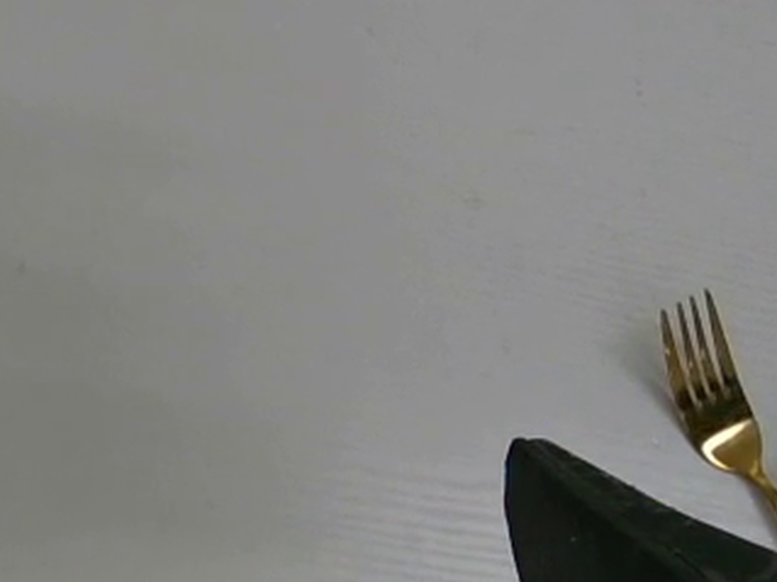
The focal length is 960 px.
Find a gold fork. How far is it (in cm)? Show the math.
Position in the image: (719, 422)
Edges: (705, 458), (761, 434)
Size in the image = √((761 - 705)² + (458 - 434)²) = 61 px
Actual size ≈ 2.0 cm
Distance = focal length · actual size / size in the image = 960 · 2.0 / 61 = 31.5 cm
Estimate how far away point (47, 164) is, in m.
0.328
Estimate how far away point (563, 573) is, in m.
0.124
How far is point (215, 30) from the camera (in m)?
0.350
